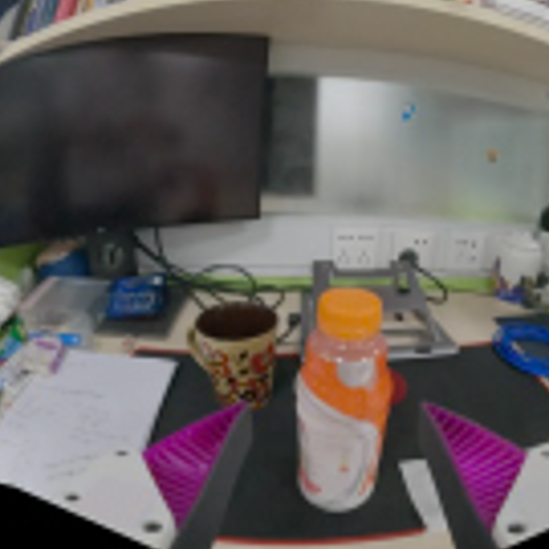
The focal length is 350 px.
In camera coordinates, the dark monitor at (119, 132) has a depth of 19.4 in.
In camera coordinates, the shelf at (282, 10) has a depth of 14.9 in.
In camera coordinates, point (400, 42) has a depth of 18.4 in.
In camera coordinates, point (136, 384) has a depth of 16.2 in.
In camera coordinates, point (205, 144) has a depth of 21.3 in.
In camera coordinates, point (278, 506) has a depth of 10.5 in.
